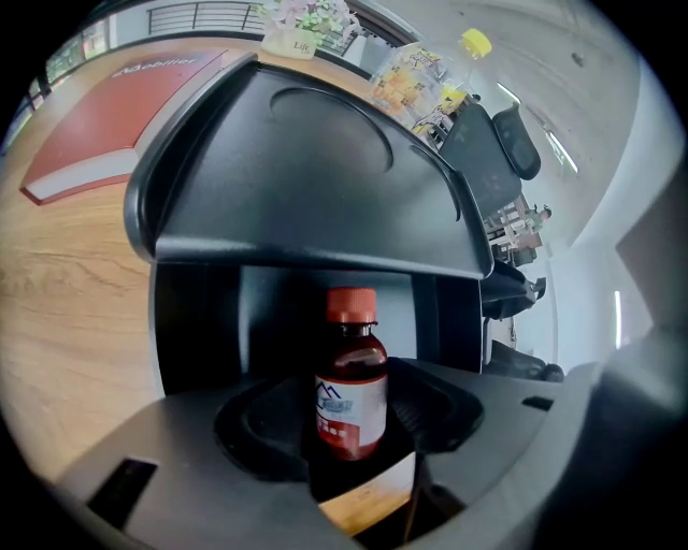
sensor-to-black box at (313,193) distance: 5.9 centimeters.
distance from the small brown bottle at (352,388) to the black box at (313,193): 7.7 centimeters.
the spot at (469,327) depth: 14.7 centimeters.
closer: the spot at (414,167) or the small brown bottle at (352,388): The small brown bottle at (352,388).
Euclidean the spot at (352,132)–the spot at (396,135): 5.2 centimeters.
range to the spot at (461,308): 15.6 centimeters.
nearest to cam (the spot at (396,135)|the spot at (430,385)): The spot at (430,385).
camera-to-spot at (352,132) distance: 7.8 centimeters.
